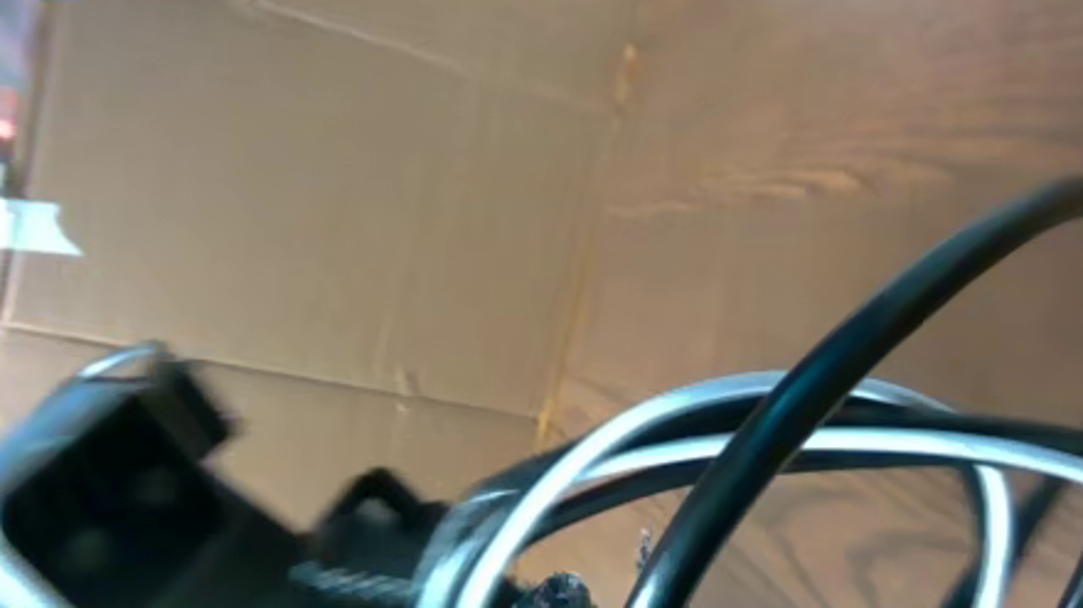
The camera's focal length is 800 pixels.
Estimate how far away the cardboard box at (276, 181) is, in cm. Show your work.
True size ≈ 57.9 cm
Edge pixels: (36, 125), (580, 253)
Apparent size = sqrt((580 - 36)^2 + (253 - 125)^2) = 559 px
Distance = focal length * true size / apparent size = 800 * 57.9 / 559 = 82.9 cm
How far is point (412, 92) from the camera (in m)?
0.893
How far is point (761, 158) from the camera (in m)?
0.622
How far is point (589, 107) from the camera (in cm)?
96.2
